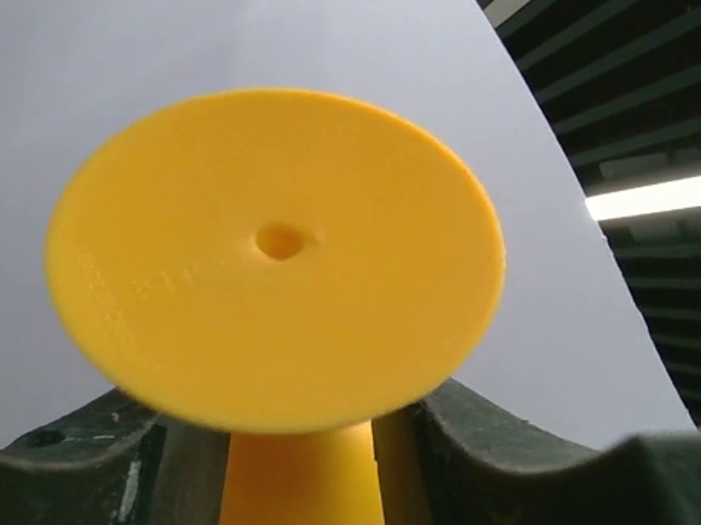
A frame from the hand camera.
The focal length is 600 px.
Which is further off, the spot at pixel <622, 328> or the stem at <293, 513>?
I'd go with the spot at pixel <622, 328>.

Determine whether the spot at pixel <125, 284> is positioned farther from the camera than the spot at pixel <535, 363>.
No

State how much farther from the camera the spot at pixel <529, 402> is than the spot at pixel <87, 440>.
I'd say 628 millimetres.

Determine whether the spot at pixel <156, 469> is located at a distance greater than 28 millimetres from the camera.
Yes

